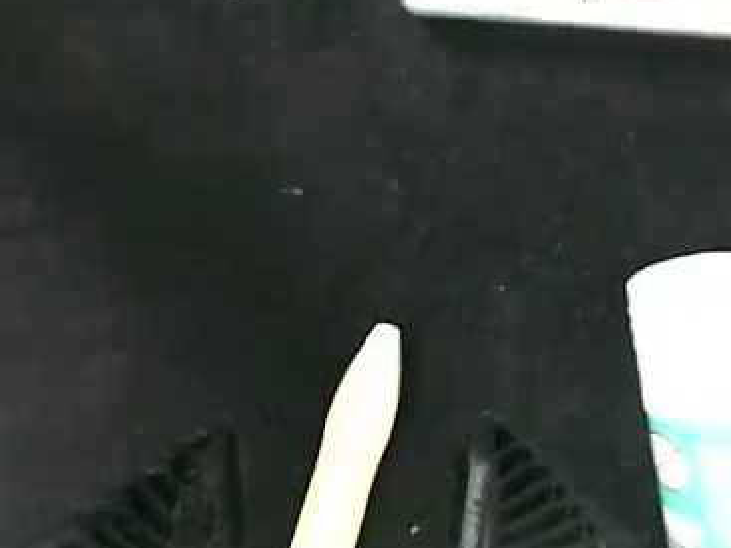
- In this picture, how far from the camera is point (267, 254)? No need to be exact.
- Approximately 0.16 metres.
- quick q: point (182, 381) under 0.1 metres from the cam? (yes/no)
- No.
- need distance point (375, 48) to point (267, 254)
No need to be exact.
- Approximately 0.04 metres.
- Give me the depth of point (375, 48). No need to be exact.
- Approximately 0.15 metres.
